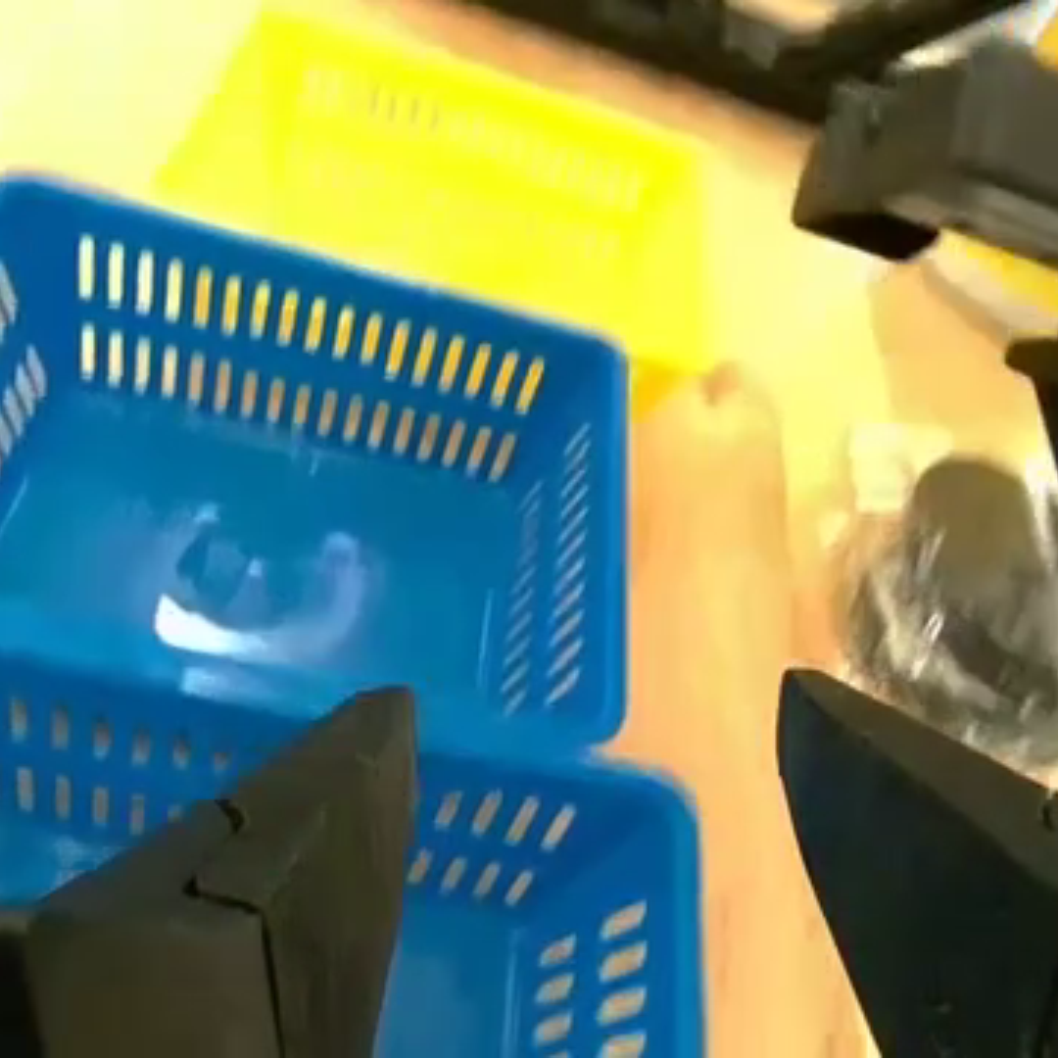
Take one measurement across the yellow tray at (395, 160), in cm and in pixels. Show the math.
True span ≈ 15.3 cm
Opposite edges: (221, 83), (704, 293)
Span in pixels = √((704 − 221)² + (293 − 83)²) = 527 px
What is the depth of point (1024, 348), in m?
0.188
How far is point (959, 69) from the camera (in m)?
0.133
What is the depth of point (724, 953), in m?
0.213
